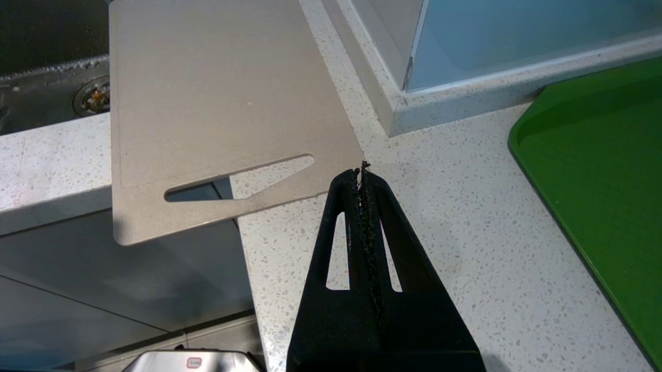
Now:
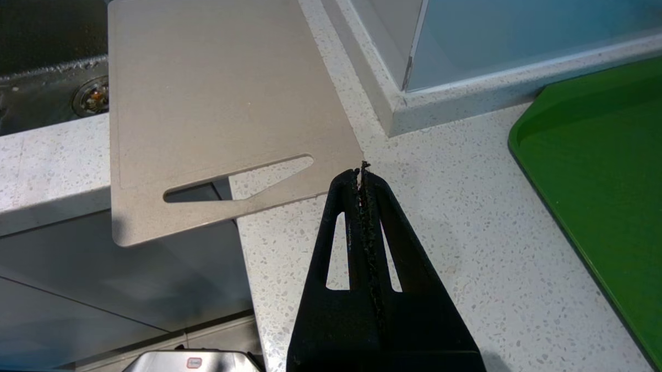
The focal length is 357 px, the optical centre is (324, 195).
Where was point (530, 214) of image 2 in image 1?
[529, 214]
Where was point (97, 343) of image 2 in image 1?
[97, 343]
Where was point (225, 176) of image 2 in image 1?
[226, 175]
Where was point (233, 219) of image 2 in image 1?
[233, 218]
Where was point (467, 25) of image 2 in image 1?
[467, 25]
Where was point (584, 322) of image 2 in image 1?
[583, 321]
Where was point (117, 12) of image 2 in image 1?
[118, 12]
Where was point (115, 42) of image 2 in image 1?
[116, 41]
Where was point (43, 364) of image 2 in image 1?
[42, 363]
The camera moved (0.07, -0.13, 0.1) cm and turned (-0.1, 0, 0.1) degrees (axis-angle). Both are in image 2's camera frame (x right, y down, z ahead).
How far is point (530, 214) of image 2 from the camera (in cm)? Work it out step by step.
Match in image 1: (529, 214)
Lens distortion: small
Without the rotation = (529, 214) rotated by (0.1, 0, -0.1) degrees = (529, 213)
Disparity in x = 529 - 530 = -1 px, too small to triangulate
Depth by eye ≈ 32.5 cm
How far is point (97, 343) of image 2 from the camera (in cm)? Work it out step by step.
Match in image 1: (97, 343)
Lens distortion: small
Without the rotation = (97, 343) rotated by (0.1, 0, -0.1) degrees = (97, 343)
Disparity in x = 97 - 97 = 0 px, too small to triangulate
Depth by eye ≈ 86.3 cm
